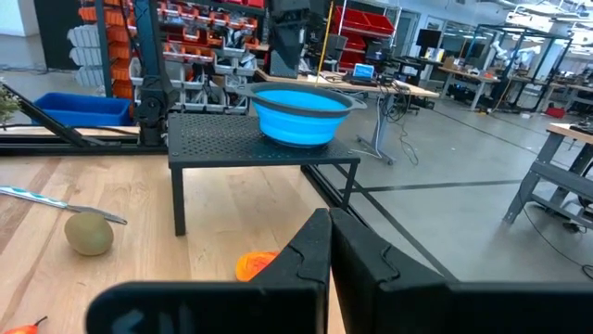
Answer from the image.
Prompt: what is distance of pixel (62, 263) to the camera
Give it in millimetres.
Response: 396 millimetres

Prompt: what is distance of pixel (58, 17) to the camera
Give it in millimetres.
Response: 3308 millimetres

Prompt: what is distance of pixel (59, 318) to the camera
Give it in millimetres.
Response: 332 millimetres

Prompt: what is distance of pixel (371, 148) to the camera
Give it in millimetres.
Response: 3364 millimetres

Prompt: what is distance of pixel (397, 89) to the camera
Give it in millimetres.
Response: 2744 millimetres

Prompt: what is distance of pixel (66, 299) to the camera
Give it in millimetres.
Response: 353 millimetres

